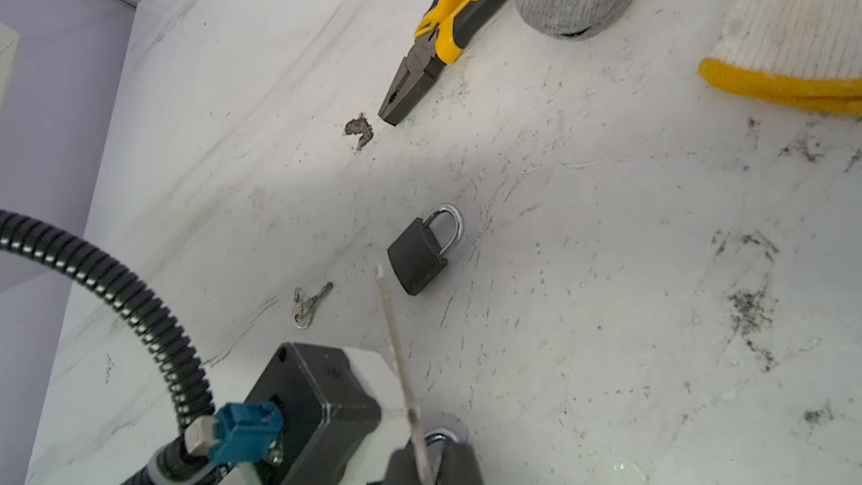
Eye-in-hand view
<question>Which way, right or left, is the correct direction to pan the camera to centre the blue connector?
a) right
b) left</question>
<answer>b</answer>
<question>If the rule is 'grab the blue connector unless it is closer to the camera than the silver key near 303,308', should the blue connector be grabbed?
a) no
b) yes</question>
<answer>a</answer>
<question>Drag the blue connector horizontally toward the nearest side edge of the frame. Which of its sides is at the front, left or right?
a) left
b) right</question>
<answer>a</answer>
